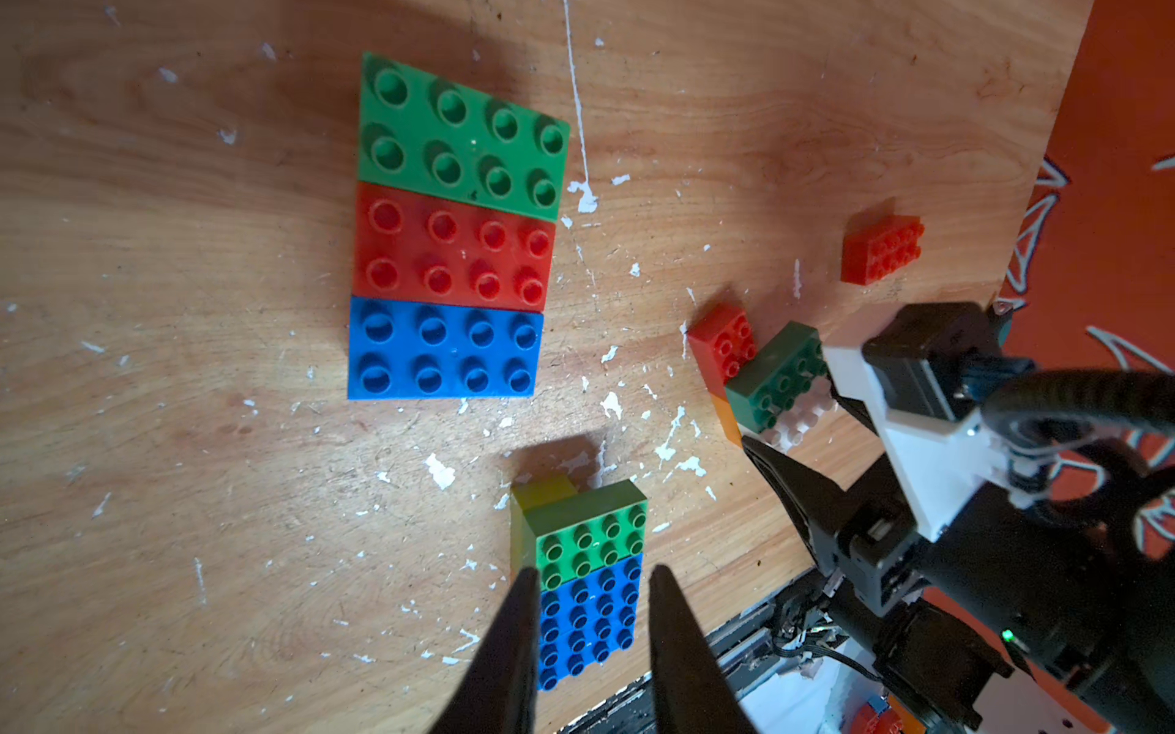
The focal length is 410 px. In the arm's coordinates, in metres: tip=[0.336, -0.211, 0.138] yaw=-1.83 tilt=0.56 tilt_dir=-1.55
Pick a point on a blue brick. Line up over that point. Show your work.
Blue brick: pixel (426, 350)
Spot straight below the gripper: (462, 397)
Gap right in the picture ≈ -0.018 m
Gap up in the picture ≈ 0.036 m
Picture right, in the arm's axes = (cos(yaw), sin(yaw)) = (cos(-1.83), sin(-1.83)) = (-0.256, -0.967)
Picture up, in the arm's axes = (-sin(yaw), cos(yaw)) = (0.967, -0.256)
Move = gap right × picture right + gap up × picture up = -0.018 × (-0.256, -0.967) + 0.036 × (0.967, -0.256) = (0.039, 0.008) m
Target = tip + move = (0.336, -0.211) + (0.039, 0.008) = (0.375, -0.203) m
Distance to move = √(0.039² + 0.008²) = 0.040 m
Lined up already (within 0.02 m)? 0.040 ≥ 0.02, so no
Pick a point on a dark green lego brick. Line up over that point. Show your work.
Dark green lego brick: pixel (450, 144)
Spot straight below the gripper: (462, 397)
Gap right in the picture ≈ -0.004 m
Gap up in the picture ≈ 0.096 m
Picture right, in the arm's axes = (cos(yaw), sin(yaw)) = (cos(-1.83), sin(-1.83)) = (-0.256, -0.967)
Picture up, in the arm's axes = (-sin(yaw), cos(yaw)) = (0.967, -0.256)
Move = gap right × picture right + gap up × picture up = -0.004 × (-0.256, -0.967) + 0.096 × (0.967, -0.256) = (0.094, -0.021) m
Target = tip + move = (0.336, -0.211) + (0.094, -0.021) = (0.430, -0.232) m
Distance to move = √(0.094² + (-0.021)²) = 0.096 m
Lined up already (within 0.02 m)? 0.096 ≥ 0.02, so no
